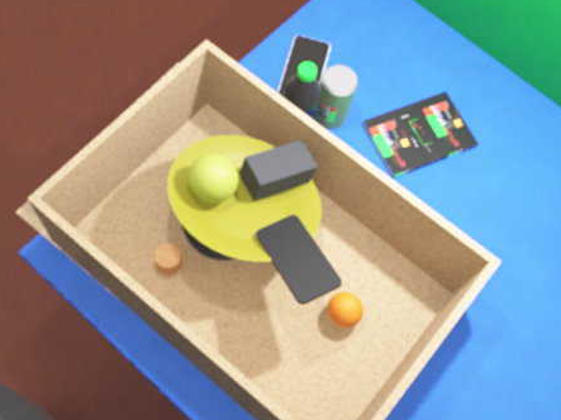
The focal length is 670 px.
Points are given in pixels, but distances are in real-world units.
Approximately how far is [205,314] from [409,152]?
0.492 meters

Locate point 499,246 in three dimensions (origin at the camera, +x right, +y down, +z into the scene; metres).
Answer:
(0.398, 0.066, 1.223)

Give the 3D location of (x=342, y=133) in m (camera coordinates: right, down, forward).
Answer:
(0.118, -0.146, 1.286)

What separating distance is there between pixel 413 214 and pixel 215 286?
1.151 feet

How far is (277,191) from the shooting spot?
1.106 meters

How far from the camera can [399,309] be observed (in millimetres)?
1149

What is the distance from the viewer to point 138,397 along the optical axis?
6.289 feet

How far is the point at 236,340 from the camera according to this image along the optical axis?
1.097m

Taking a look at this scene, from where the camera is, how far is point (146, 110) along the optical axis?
1089mm

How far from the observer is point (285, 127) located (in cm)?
114.1

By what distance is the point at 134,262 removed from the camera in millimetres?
1134

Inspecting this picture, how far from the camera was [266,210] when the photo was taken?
1.098m

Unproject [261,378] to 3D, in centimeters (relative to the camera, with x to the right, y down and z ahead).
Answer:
(-3.1, 27.6, 107.5)

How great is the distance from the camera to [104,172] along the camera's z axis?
1108 mm

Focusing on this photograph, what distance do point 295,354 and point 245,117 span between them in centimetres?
43.5

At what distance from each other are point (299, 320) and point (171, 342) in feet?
0.718

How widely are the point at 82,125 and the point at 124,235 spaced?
4.031 feet
